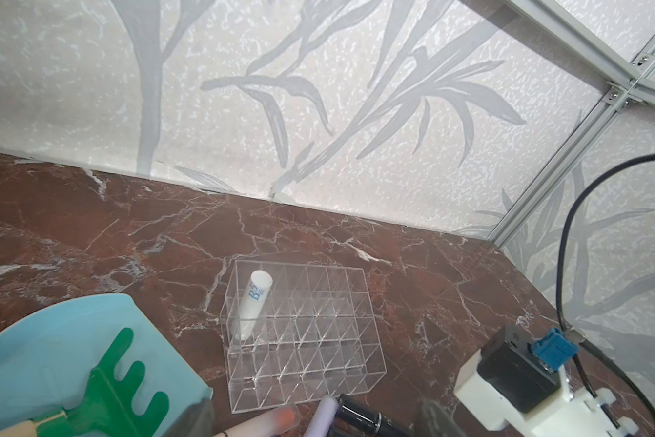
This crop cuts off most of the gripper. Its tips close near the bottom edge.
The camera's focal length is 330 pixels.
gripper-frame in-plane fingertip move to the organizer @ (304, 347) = 0.7 cm to the left, 15.8 cm down.
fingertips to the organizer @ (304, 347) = 24.3 cm.
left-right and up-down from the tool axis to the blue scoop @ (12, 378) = 20.9 cm to the left, 10.0 cm down.
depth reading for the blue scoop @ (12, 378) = 22.9 cm.
